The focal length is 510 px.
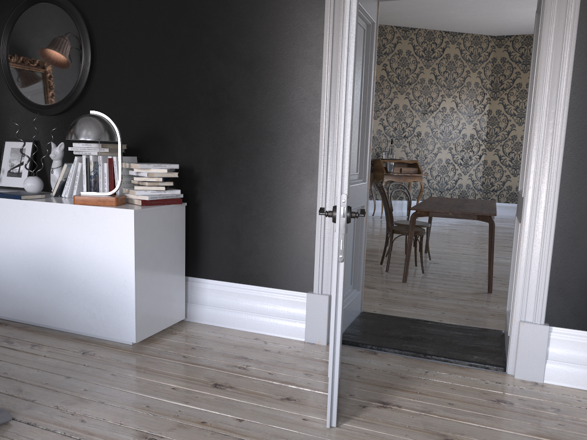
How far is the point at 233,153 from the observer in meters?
3.49

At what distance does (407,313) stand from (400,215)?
7.08 m

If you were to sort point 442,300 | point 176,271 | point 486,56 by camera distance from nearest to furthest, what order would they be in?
point 176,271 → point 442,300 → point 486,56

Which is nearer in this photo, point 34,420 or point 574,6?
point 34,420

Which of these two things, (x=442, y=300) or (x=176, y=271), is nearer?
(x=176, y=271)

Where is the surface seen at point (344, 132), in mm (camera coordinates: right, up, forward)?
(217, 413, 2151)

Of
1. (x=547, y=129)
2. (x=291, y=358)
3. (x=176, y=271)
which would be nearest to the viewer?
(x=547, y=129)

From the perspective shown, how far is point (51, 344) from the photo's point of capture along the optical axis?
322cm

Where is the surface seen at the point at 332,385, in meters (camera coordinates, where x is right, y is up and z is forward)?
(0.18, -0.71, 2.32)

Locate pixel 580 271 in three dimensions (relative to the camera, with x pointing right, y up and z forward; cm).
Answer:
(159, -23, 281)

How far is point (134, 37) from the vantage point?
3663 mm

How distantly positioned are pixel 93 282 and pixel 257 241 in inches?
42.8

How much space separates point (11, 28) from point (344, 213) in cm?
342

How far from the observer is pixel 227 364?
3.01m

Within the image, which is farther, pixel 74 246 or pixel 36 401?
pixel 74 246

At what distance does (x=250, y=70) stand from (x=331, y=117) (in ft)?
2.13

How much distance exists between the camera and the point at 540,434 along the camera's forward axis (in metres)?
2.36

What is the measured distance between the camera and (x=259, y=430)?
7.58ft

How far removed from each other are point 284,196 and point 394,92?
26.2 feet

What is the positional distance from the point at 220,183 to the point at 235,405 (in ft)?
5.24

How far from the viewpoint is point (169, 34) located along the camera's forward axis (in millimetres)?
3553

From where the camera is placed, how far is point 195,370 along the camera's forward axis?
2.91 m

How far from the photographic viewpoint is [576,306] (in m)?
2.84
